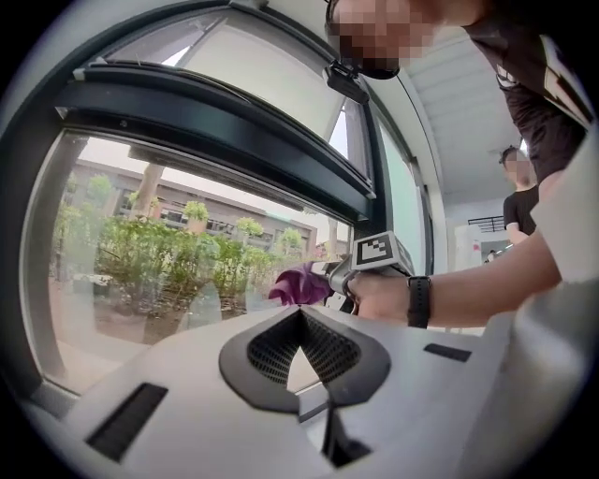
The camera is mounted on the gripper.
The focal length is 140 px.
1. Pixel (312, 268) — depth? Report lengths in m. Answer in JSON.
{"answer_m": 0.306}
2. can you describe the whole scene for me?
a fisheye view looks past a pale gripper with dark ridged fingers toward a big window with green plants and a building outside. someone leaning in on the right holds a device with a black and white marker on it, next to a bunched purple piece of material by the glass. another person in a dark top stands in the background.
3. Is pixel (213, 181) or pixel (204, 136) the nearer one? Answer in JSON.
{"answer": "pixel (204, 136)"}
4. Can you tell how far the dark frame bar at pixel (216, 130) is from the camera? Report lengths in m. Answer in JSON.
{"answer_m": 0.168}
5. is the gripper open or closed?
the fingers look open at the near end, but their tips come together.
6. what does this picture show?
it shows a person by a dark-framed window holding a device with a square marker near some purple material, seen from behind a gripper.
